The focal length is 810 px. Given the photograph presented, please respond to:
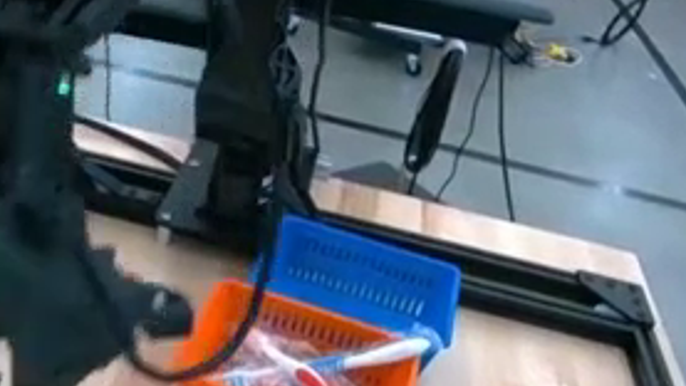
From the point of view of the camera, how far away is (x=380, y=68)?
3578mm

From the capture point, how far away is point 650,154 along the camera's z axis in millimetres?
3562

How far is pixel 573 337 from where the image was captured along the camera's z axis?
2.415 feet

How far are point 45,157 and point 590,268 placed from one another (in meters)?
0.633

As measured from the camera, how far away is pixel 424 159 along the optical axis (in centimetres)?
158.9

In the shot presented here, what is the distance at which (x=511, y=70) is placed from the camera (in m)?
4.078

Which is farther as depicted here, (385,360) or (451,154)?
(451,154)

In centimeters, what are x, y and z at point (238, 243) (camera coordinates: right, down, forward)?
(-9.3, 4.5, 71.1)

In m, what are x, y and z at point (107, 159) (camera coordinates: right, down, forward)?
(-0.227, -0.033, 0.764)

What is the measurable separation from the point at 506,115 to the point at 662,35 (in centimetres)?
201.5

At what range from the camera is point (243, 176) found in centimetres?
70.2

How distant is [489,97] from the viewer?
369.0cm

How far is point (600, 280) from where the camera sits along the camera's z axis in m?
0.792

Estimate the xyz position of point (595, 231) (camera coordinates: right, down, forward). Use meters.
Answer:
(0.829, 0.140, 2.888)

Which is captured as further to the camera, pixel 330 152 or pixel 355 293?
pixel 330 152

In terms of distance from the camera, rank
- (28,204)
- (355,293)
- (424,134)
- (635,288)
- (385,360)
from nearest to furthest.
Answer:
(28,204)
(385,360)
(355,293)
(635,288)
(424,134)

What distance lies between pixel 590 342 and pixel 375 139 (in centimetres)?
227.5

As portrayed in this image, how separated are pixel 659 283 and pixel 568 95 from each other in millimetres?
1466

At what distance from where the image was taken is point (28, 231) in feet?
1.054

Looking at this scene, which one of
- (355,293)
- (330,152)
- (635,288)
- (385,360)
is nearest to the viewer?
(385,360)

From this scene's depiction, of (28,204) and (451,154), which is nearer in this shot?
(28,204)

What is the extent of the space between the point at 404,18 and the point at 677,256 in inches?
82.44

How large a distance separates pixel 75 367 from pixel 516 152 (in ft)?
10.083
